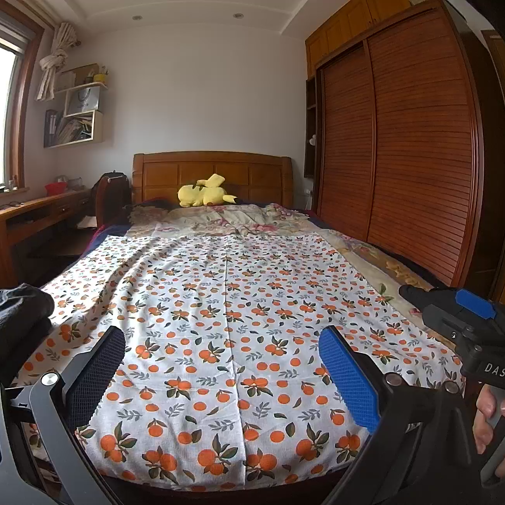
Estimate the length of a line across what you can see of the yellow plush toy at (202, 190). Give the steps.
Physical span ≈ 38.0 cm
Endpoints: (177, 194), (223, 188)
Apparent span = √((223 − 177)² + (194 − 188)²) = 46 px
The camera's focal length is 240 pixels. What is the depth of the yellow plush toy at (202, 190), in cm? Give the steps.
Depth = focal length × physical span / apparent span = 240 × 38.0 / 46 = 198.3 cm
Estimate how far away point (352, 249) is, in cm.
100.0
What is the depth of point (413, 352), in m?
0.39
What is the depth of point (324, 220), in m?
1.81
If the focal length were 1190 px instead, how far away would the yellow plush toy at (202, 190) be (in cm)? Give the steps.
Depth = focal length × physical span / apparent span = 1190 × 38.0 / 46 = 983.0 cm
